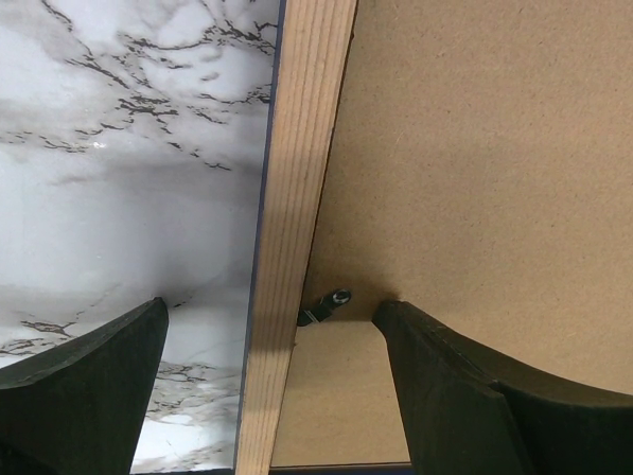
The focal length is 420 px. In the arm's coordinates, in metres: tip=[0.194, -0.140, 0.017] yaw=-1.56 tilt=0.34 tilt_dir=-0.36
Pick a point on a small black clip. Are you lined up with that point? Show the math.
Small black clip: at (320, 312)
Where the gripper would land: (278, 311)
Error right in the image: about 0.016 m
Error up in the image: about -0.002 m
Image right, in the arm's axes = (cos(yaw), sin(yaw)) = (cos(-1.56), sin(-1.56)) = (0.011, -1.000)
Image up, in the arm's axes = (-sin(yaw), cos(yaw)) = (1.000, 0.011)
Move = error right * image right + error up * image up = 0.016 * (0.011, -1.000) + (-0.002) * (1.000, 0.011) = (-0.002, -0.016) m
Target = tip + move = (0.194, -0.140) + (-0.002, -0.016) = (0.192, -0.156) m
Length of the move = sqrt((-0.002)^2 + (-0.016)^2) = 0.016 m
Lined up (within 0.02 m)? 0.016 < 0.02, so yes
